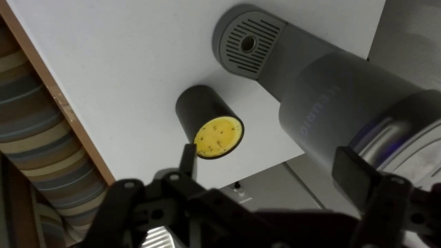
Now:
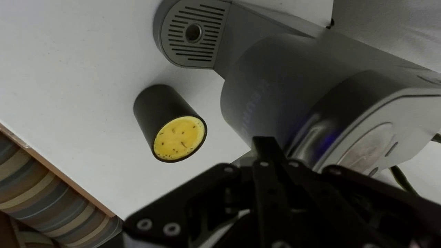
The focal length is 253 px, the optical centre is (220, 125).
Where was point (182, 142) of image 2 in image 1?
[218, 142]
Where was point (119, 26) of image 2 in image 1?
[186, 25]
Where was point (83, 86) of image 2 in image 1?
[140, 73]
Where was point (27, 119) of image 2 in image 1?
[85, 92]
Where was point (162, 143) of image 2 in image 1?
[202, 138]
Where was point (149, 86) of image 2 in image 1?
[195, 85]
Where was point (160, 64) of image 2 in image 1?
[210, 67]
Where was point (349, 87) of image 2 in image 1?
[420, 100]
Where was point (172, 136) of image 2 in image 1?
[212, 134]
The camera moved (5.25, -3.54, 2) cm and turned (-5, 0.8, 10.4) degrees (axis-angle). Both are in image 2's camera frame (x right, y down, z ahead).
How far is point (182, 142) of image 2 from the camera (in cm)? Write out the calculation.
Same point in image 1: (218, 142)
Lens distortion: small
With the camera's turn undone = (218, 142) rotated by (5, -0.8, -10.4) degrees = (216, 120)
Shift in x = 216 − 182 = 34 px
Pixels from centre = 216 − 220 = -4 px
Depth = (focal length × move right − pixels from centre × move ahead) / shift = (253 × 5.25 − (-4) × 2) / 34 = (1328.25 − (-8)) / 34 = 1336.25 / 34 = 39.3 cm
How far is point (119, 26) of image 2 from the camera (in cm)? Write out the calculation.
Same point in image 1: (186, 25)
Lens distortion: small
With the camera's turn undone = (186, 25) rotated by (5, -0.8, -10.4) degrees = (161, 7)
Shift in x = 161 − 119 = 42 px
Pixels from centre = 161 − 220 = -59 px
Depth = (focal length × move right − pixels from centre × move ahead) / shift = (253 × 5.25 − (-59) × 2) / 42 = (1328.25 − (-118)) / 42 = 1446.25 / 42 = 34.4 cm
